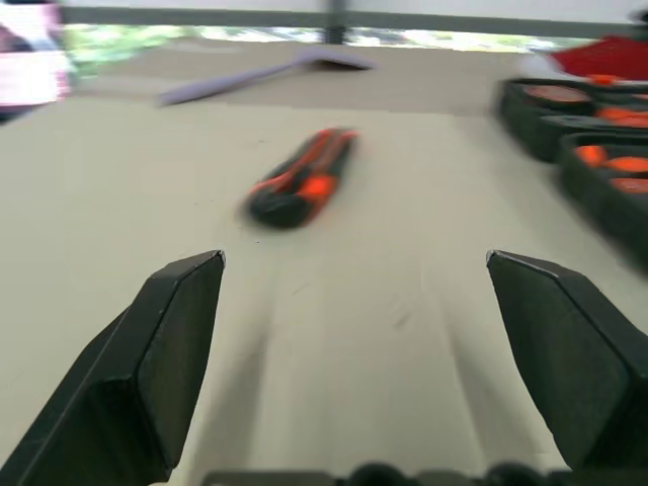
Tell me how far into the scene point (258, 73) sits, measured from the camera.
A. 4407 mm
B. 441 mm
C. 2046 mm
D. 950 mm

B

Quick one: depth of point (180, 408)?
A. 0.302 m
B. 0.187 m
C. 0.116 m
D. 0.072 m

D

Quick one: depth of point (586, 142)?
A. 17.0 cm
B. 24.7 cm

B

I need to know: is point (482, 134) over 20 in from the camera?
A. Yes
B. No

B

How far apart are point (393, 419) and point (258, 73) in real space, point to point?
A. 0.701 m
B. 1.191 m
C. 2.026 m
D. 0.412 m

D

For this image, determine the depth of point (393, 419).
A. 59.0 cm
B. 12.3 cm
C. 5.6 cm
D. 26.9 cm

B

